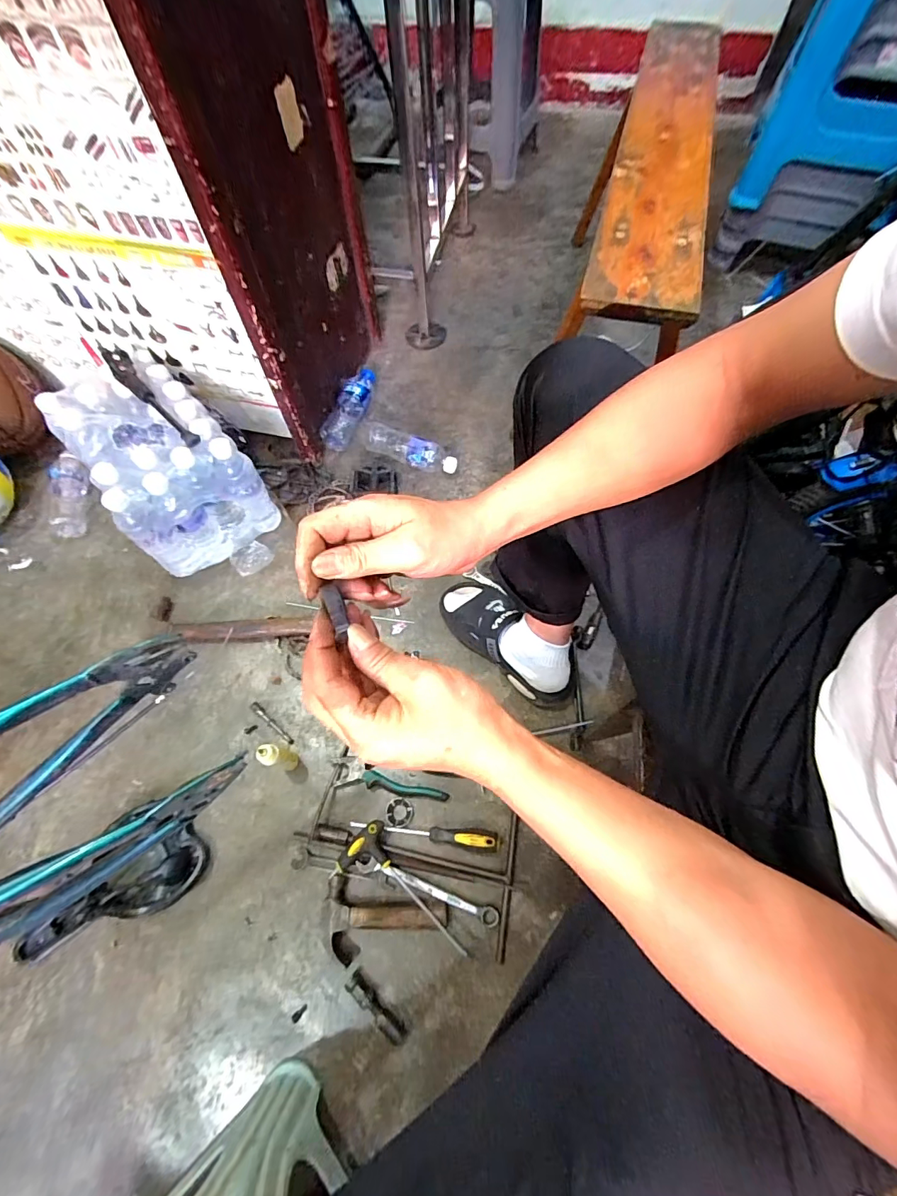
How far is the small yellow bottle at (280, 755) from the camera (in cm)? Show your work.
Endpoints: (255, 751), (299, 760)
Physical size ~ 7.0 cm
Apparent size = sqrt((299 - 255)**2 + (760 - 751)**2) = 45 px
Focal length ~ 450 px
Depth = focal length * physical size / apparent size = 450 * 7.0 / 45 = 70.0 cm
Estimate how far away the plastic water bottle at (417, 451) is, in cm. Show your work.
Endpoints: (366, 434), (457, 467)
Physical size ~ 21.7 cm
Apparent size = sqrt((457 - 366)**2 + (467 - 434)**2) = 97 px
Depth = focal length * physical size / apparent size = 450 * 21.7 / 97 = 100.7 cm
